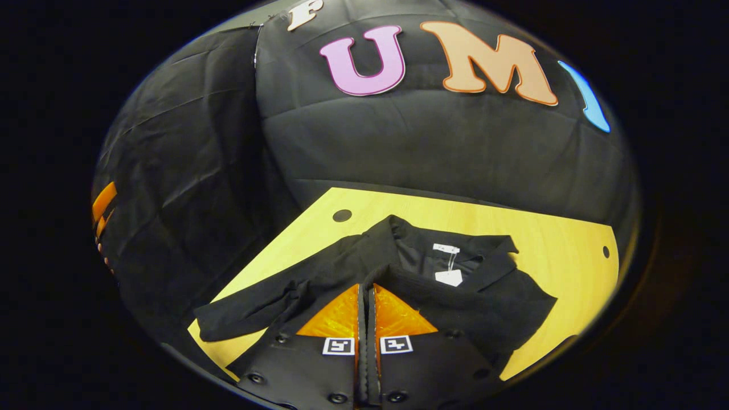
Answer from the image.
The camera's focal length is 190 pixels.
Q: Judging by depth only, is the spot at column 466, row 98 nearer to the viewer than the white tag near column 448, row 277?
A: Nope.
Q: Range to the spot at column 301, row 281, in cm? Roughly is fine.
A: About 31 centimetres.
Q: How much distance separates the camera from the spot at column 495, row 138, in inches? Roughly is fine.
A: About 14 inches.
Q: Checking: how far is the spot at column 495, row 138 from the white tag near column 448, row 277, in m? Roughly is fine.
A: About 0.43 metres.
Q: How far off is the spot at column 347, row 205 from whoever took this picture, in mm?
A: About 525 millimetres.
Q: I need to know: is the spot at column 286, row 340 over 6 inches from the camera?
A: Nope.
